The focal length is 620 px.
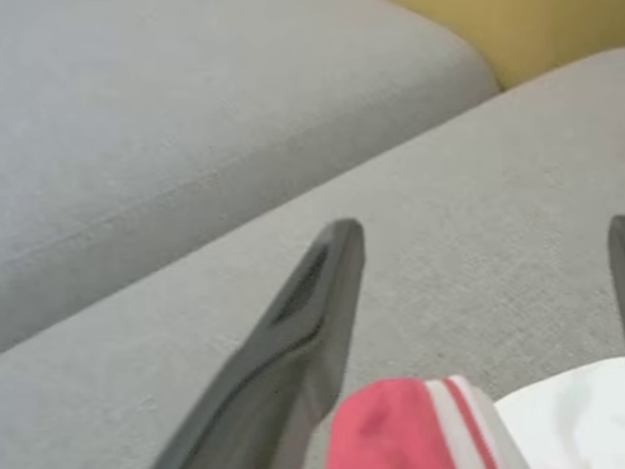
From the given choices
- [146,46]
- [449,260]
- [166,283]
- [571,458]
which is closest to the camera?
[571,458]

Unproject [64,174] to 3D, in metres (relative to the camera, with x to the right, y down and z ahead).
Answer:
(-0.178, -0.046, 0.517)

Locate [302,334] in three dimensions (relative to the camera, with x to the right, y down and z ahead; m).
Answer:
(-0.001, 0.012, 0.081)

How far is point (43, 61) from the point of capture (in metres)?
0.65

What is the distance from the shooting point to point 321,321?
8.4 centimetres

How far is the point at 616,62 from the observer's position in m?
0.51

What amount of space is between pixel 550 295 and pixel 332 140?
12.08 inches

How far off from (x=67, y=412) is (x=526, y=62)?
54.8cm

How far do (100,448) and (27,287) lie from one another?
22.8 cm

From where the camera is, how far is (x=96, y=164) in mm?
520

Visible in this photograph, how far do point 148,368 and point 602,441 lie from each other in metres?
0.20

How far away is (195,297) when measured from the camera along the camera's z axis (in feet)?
1.16

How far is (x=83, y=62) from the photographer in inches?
24.84

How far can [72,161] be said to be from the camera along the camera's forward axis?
524 millimetres

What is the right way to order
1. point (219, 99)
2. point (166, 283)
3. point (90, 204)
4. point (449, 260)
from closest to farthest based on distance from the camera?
point (449, 260) < point (166, 283) < point (90, 204) < point (219, 99)

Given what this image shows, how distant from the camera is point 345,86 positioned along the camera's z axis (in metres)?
0.57

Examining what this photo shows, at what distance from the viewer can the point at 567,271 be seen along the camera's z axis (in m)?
0.30

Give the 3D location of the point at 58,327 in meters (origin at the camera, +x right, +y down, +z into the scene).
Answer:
(-0.126, 0.047, 0.365)

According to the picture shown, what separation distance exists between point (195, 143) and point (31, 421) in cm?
27.1

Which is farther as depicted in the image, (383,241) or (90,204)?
(90,204)

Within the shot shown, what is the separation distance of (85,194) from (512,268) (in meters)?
0.33

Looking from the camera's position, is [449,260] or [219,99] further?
[219,99]

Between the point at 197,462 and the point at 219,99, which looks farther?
the point at 219,99
